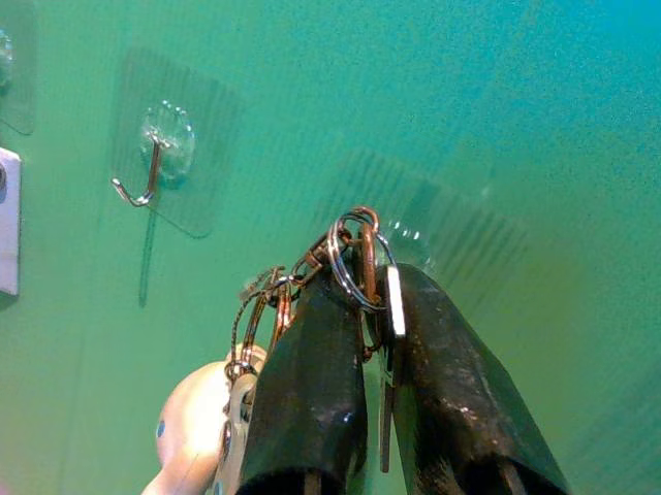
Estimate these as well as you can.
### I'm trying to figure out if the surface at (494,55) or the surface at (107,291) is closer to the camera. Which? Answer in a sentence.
Between the surface at (494,55) and the surface at (107,291), the lens is nearest to the surface at (494,55).

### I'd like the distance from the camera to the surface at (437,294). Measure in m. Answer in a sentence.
In camera coordinates, the surface at (437,294) has a depth of 0.083 m.

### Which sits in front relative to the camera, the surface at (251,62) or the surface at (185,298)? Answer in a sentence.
In the depth comparison of the surface at (251,62) and the surface at (185,298), the closer one is the surface at (251,62).

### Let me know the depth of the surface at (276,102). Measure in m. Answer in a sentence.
The distance between the lens and the surface at (276,102) is 0.128 m.

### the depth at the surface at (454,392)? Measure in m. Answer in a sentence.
From where the picture was taken, the surface at (454,392) is about 0.061 m away.

